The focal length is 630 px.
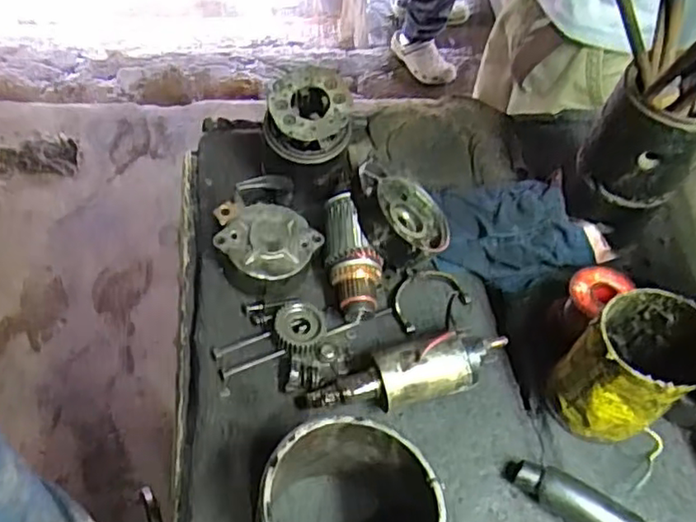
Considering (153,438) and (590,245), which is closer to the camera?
(590,245)

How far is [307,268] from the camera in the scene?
1.905 feet

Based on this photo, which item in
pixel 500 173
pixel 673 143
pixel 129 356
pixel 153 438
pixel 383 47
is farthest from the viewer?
pixel 383 47

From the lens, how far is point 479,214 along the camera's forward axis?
0.610m

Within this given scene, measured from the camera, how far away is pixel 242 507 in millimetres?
472

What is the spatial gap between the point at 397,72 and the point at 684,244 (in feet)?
5.919

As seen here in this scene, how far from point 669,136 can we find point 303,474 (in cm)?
36.0

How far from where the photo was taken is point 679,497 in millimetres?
520

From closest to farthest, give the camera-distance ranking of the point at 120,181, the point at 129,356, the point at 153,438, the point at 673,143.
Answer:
the point at 673,143
the point at 153,438
the point at 129,356
the point at 120,181

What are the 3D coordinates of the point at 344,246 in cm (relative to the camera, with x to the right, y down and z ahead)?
(-0.5, -1.3, 55.6)

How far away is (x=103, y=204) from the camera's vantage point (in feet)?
5.145

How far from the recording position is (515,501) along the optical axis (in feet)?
1.638

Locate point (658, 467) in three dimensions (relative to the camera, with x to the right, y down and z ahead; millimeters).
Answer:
(233, 159, 529)

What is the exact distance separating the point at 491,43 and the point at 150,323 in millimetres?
911

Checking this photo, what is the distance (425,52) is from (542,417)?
2.034 meters

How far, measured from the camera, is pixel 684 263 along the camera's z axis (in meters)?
0.653

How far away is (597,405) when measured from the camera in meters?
0.488

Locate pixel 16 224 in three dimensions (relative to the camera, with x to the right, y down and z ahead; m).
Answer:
(-0.842, -0.093, 1.499)

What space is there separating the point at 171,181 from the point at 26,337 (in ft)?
1.828

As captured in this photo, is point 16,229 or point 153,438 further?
point 16,229

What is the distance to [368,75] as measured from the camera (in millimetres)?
2285

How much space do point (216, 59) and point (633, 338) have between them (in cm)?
203.2
